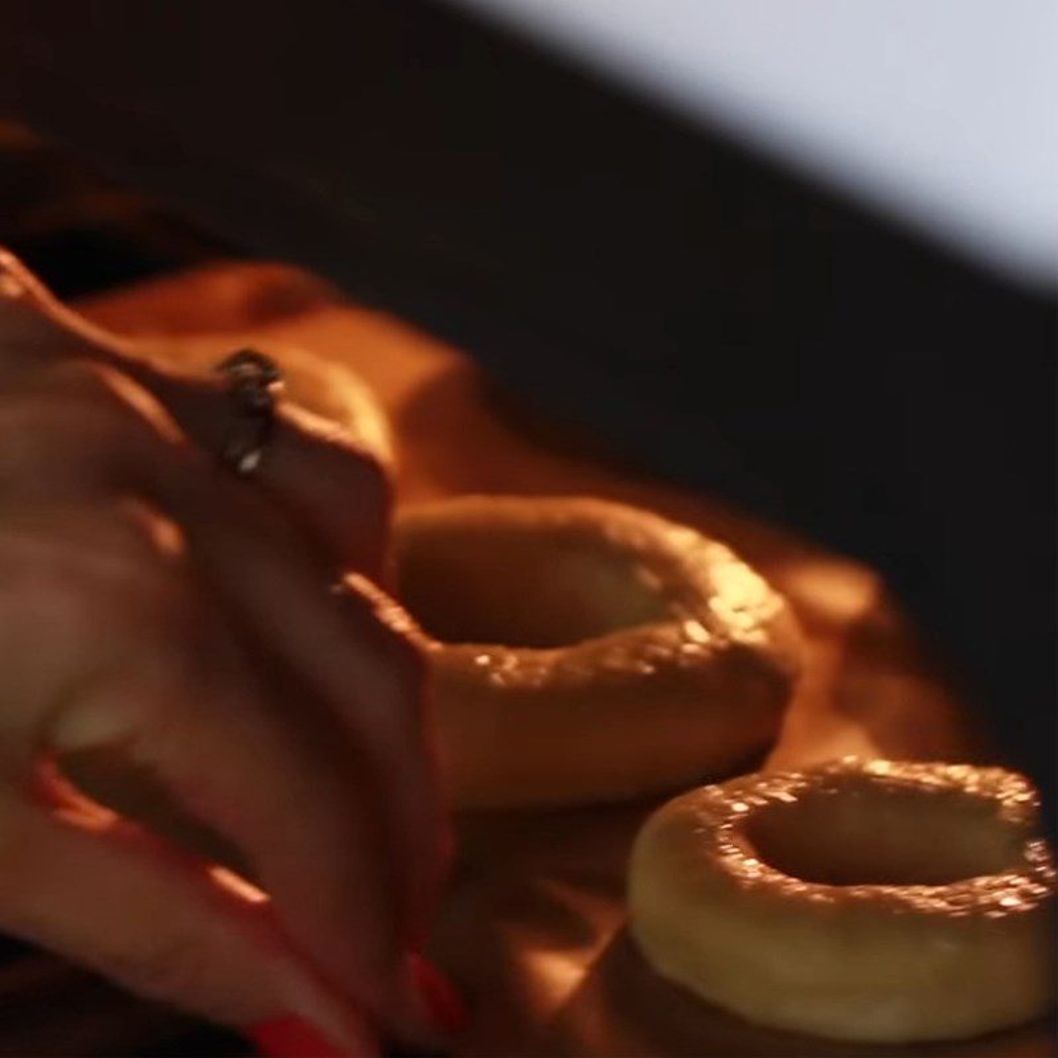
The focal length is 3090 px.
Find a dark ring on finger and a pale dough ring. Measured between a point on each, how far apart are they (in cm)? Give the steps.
Dark ring on finger: pixel (249, 407), depth ≈ 39.4 cm
Pale dough ring: pixel (589, 647), depth ≈ 49.6 cm
Offset in the image plane ≈ 5.7 cm
Depth offset = 49.6 − 39.4 = 10.2 cm
Straight-line distance = √(offset in the image plane² + depth offset²) = √(5.7² + 10.2²) = 11.7 cm
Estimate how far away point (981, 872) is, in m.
0.450
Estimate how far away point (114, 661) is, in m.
0.357
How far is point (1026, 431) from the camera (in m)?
0.268
